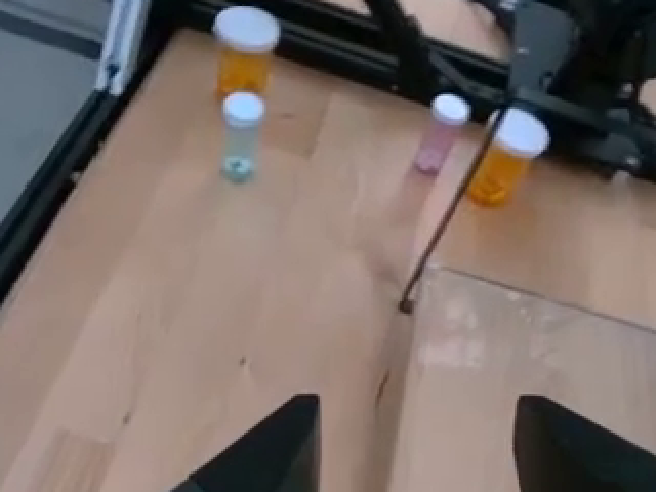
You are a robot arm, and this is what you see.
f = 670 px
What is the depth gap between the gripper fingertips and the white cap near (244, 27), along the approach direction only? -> 43.0 centimetres
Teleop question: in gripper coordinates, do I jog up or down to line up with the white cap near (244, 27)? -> up
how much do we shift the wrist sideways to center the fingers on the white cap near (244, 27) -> left by 9.1 centimetres
